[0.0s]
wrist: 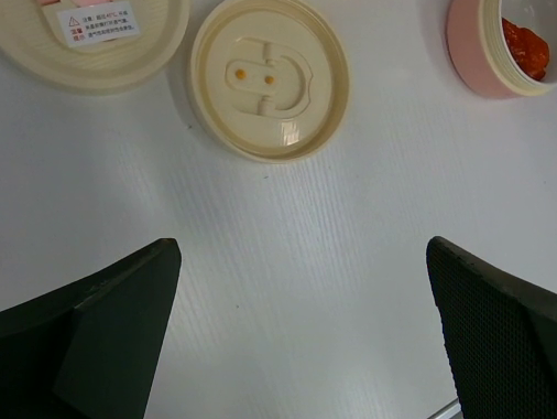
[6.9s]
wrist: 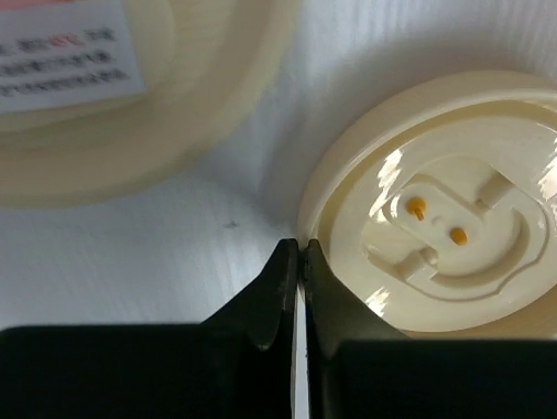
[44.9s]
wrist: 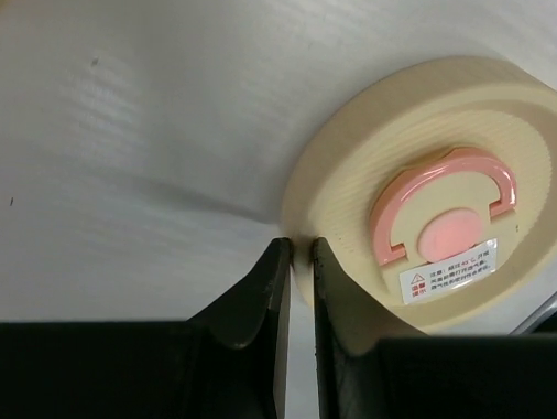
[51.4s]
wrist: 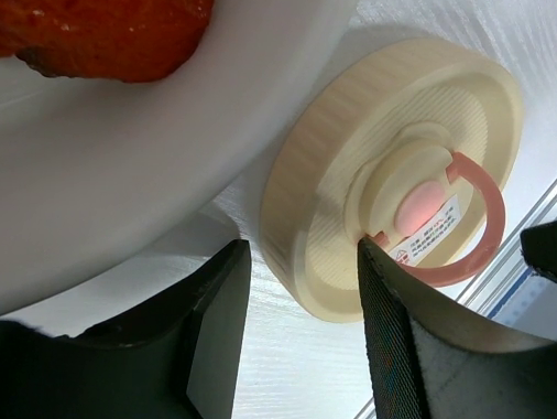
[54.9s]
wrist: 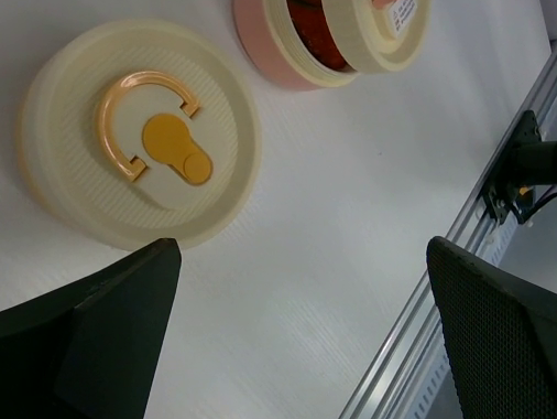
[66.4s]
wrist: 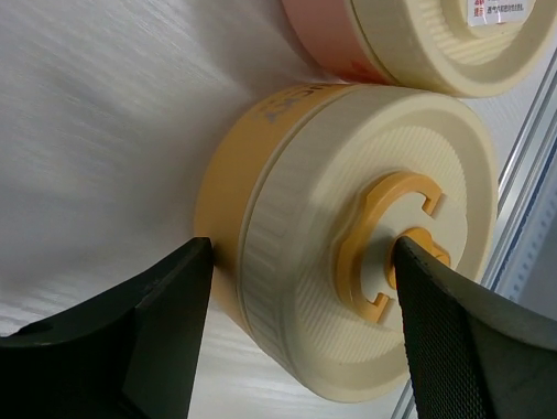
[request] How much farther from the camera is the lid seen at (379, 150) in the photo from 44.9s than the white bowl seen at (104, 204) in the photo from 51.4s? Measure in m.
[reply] 0.060 meters
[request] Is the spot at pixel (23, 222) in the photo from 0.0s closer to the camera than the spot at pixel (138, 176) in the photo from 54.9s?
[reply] no
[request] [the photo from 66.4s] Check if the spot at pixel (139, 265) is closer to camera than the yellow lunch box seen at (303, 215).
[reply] no
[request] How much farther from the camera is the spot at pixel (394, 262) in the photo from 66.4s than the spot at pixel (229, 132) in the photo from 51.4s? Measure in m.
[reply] 0.078 meters
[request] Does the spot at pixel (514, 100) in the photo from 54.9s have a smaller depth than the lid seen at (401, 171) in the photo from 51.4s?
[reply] no
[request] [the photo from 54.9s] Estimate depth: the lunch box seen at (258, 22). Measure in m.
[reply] 0.286 meters
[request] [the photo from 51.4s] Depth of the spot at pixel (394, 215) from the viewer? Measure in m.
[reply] 0.155 meters
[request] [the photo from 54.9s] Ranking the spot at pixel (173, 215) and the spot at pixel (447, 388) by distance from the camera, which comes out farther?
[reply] the spot at pixel (447, 388)
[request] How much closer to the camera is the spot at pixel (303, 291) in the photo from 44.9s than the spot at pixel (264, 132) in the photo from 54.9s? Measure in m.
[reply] 0.175 meters
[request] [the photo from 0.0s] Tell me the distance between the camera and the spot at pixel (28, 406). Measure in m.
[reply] 0.073 meters
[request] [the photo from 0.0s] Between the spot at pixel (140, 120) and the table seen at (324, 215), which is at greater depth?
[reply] the table seen at (324, 215)
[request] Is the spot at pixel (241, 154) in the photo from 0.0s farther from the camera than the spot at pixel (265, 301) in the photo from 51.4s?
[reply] yes
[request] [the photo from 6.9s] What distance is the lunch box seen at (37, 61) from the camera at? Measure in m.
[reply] 0.085 meters
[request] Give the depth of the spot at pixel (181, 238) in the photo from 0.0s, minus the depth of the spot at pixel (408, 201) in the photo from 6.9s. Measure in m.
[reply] 0.143 meters
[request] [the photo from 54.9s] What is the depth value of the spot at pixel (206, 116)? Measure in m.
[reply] 0.230 meters
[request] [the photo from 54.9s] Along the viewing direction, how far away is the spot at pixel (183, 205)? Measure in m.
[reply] 0.224 meters
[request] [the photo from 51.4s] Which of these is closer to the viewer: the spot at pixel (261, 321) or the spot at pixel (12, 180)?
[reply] the spot at pixel (12, 180)
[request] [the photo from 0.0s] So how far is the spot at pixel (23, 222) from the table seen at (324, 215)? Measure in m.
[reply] 0.195 meters
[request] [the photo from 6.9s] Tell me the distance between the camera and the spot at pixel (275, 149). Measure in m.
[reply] 0.132 meters
